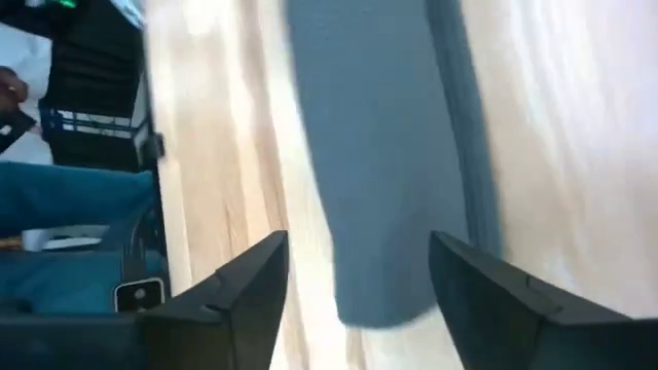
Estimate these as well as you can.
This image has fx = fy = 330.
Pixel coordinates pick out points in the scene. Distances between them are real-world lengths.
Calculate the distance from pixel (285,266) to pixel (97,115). about 101.7 inches
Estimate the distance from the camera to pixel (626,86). about 5.0 inches
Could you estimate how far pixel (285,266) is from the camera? about 3.8 inches
